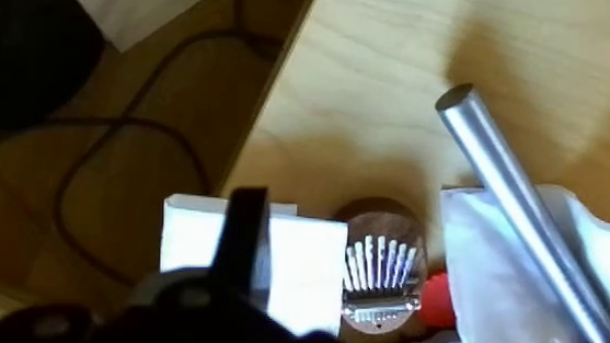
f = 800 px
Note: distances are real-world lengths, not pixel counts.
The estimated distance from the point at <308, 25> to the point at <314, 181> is 79 mm.
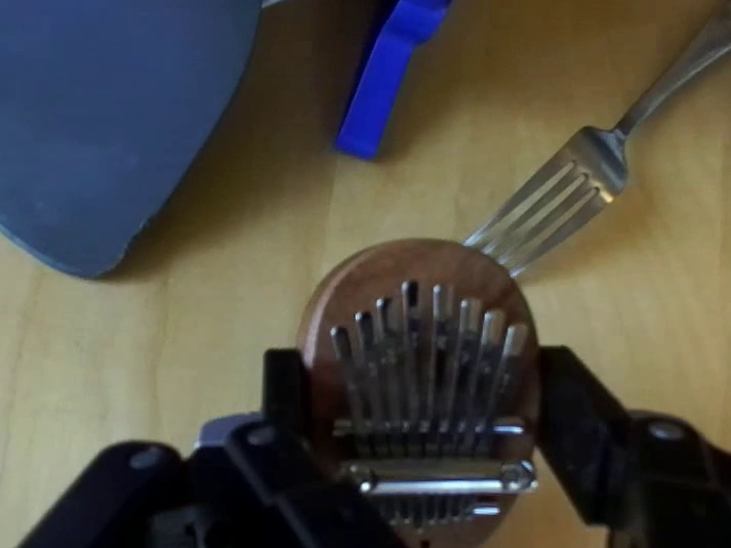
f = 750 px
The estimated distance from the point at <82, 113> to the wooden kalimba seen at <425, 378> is 138 mm.
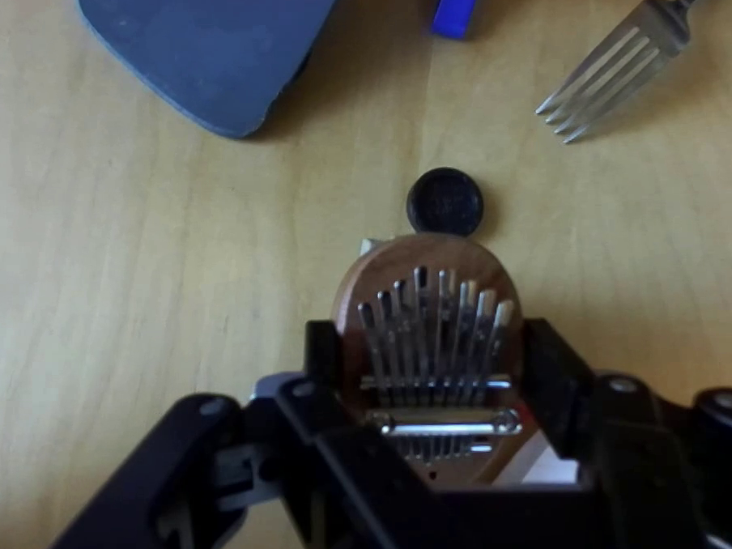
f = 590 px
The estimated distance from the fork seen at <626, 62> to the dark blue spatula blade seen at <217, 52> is 173 mm.
